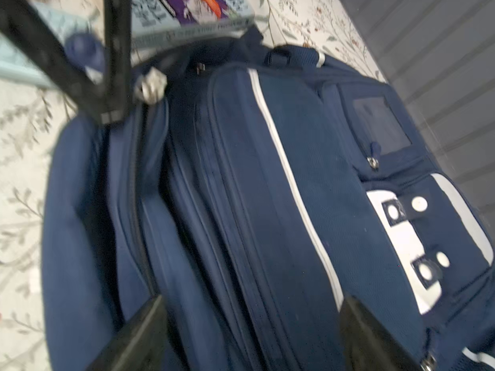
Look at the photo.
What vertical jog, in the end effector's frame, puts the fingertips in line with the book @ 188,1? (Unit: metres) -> Up: 0.100m
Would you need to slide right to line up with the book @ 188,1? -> No
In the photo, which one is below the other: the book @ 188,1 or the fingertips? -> The fingertips
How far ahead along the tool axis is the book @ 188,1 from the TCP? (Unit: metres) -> 0.325m
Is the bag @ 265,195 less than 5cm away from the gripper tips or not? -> No
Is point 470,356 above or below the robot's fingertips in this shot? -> Below
